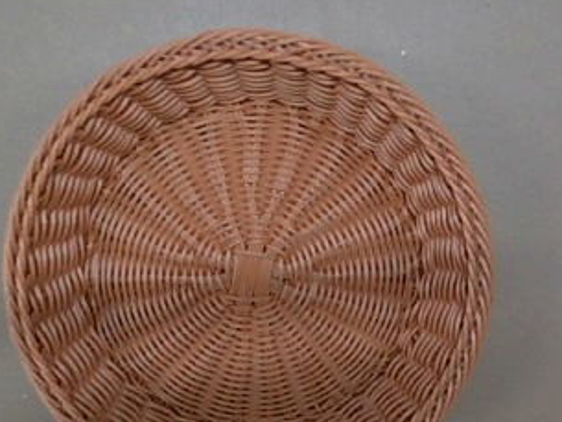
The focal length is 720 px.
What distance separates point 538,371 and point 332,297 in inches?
6.30

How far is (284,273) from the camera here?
0.463 meters

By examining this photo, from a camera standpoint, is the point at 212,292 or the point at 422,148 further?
the point at 212,292

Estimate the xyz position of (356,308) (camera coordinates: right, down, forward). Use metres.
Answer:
(0.050, 0.065, 0.468)

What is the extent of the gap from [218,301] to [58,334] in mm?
102

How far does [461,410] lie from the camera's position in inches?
19.27

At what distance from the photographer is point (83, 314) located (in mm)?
466

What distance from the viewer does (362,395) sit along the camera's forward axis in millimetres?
473

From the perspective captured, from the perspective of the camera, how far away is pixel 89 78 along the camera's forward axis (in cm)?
46.7

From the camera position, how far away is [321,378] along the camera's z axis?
0.473 metres

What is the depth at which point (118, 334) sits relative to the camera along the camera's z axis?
0.472 meters

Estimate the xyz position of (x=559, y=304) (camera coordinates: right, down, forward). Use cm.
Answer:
(19.4, 6.5, 48.4)

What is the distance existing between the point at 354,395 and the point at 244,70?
222 millimetres

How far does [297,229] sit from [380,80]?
0.109 m

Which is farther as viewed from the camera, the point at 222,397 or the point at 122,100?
the point at 222,397

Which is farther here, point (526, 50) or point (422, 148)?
point (526, 50)

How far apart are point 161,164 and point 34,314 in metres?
0.120

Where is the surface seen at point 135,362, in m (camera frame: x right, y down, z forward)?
(-0.097, 0.101, 0.474)

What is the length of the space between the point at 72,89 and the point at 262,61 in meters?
0.128

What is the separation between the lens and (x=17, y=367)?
19.02 inches

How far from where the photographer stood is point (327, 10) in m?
0.466
